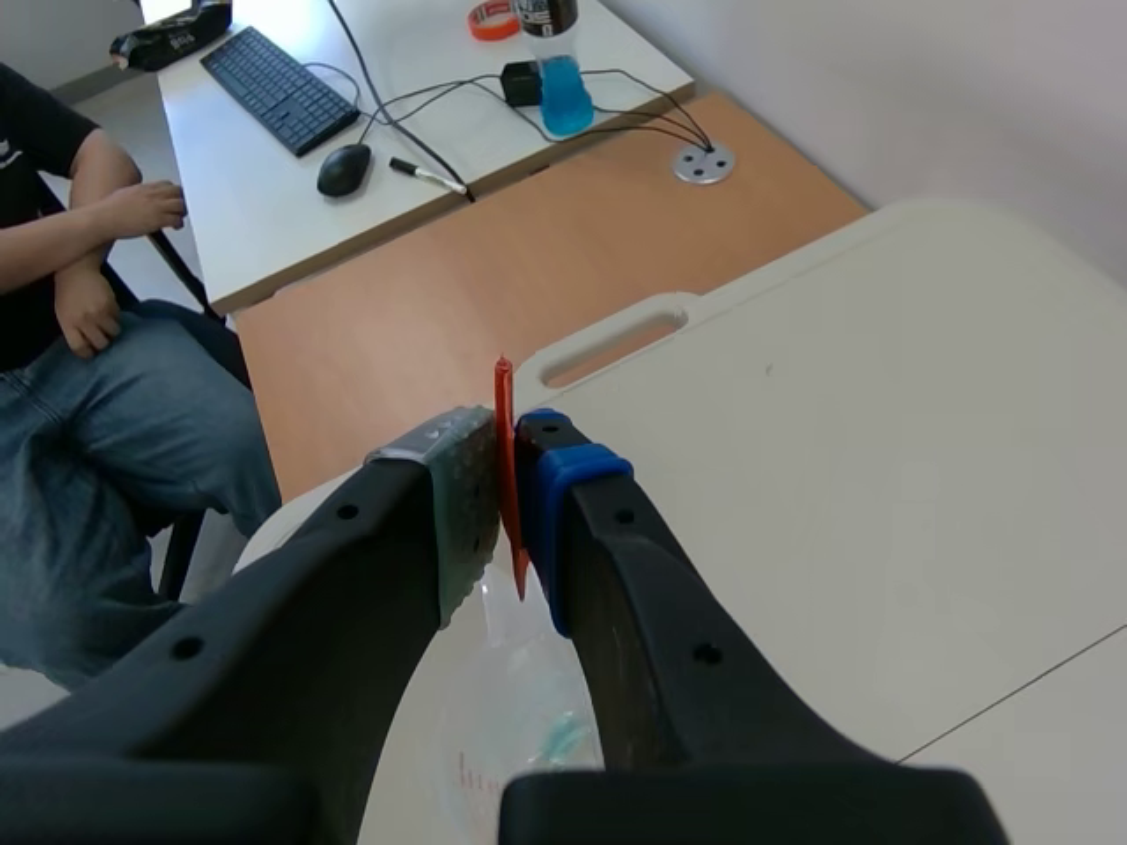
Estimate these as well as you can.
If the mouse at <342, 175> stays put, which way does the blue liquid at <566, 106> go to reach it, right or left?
left
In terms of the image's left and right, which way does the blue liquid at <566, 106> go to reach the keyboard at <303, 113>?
left
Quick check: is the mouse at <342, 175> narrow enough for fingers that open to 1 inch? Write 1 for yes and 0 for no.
0
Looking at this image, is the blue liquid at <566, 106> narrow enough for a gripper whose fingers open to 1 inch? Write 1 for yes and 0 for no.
0
